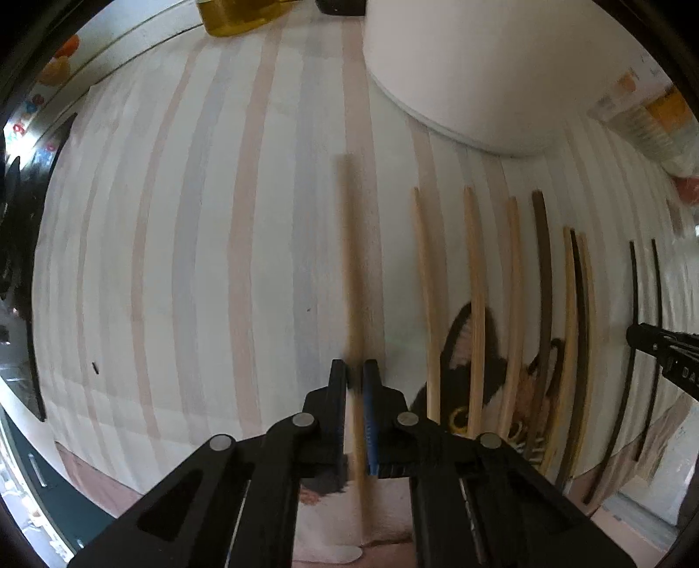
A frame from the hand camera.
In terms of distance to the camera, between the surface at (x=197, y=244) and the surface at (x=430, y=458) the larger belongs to the surface at (x=197, y=244).
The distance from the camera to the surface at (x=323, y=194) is 10.9 centimetres.
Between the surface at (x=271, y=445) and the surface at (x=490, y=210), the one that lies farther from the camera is the surface at (x=490, y=210).
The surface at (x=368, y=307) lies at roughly 11.2 centimetres from the camera.
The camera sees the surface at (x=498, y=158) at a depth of 11.1 centimetres.
